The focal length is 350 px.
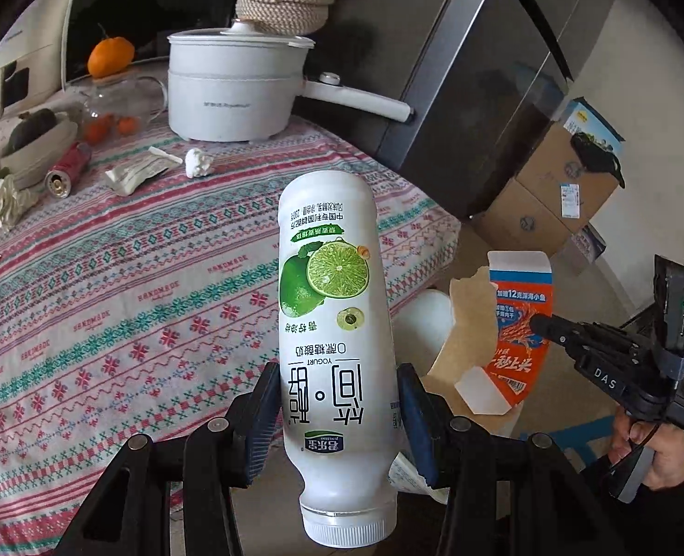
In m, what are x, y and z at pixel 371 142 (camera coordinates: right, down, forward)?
(0.065, -0.305, 0.593)

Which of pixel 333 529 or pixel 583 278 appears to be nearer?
pixel 333 529

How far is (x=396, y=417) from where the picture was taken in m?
0.09

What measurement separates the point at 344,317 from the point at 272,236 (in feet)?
0.73

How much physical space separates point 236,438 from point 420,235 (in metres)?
0.34

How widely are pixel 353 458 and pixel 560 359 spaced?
1.16 m

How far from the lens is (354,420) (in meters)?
0.08

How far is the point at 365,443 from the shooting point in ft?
0.26

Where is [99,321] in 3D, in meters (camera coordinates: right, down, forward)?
(-0.207, 0.032, 0.177)

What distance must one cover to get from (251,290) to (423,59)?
1.713ft

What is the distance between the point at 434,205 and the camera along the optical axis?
1.344ft

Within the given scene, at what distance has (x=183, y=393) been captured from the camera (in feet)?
0.56

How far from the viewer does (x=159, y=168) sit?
0.990 feet

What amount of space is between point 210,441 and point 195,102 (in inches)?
16.69

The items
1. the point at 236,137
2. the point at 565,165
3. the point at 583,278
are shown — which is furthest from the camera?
the point at 583,278

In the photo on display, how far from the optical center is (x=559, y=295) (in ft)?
3.71

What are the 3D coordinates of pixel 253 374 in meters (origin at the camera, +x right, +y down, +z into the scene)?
(-0.067, 0.072, 0.201)

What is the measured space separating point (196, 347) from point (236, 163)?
10.95 inches

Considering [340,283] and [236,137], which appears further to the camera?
[236,137]

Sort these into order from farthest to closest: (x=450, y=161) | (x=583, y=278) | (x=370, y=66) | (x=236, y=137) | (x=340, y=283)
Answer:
(x=583, y=278)
(x=450, y=161)
(x=370, y=66)
(x=236, y=137)
(x=340, y=283)

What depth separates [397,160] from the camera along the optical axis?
559 mm

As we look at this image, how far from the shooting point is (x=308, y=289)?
9.9 centimetres
